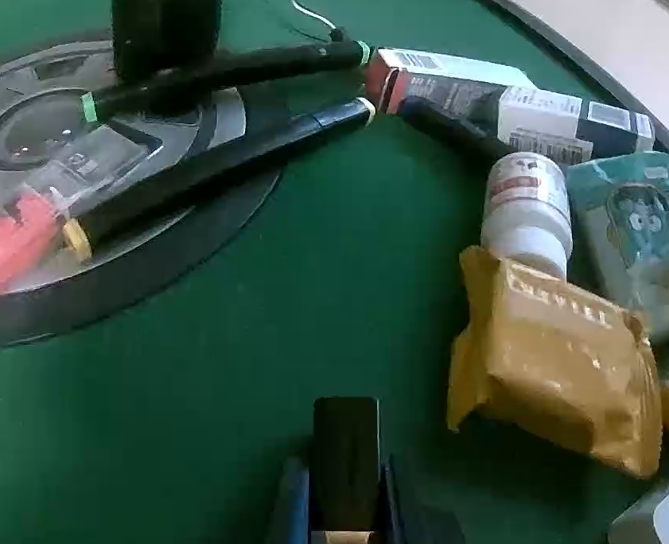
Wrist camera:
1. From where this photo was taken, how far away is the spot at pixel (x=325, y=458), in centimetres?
10.3 centimetres
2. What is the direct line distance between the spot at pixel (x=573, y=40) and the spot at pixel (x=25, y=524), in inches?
51.2 inches
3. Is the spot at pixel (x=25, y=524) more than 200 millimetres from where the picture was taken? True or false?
false
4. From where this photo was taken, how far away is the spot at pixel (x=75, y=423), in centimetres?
12.0 centimetres
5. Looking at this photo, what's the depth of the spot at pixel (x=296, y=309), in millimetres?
158 millimetres
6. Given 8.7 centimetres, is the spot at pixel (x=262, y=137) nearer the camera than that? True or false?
false
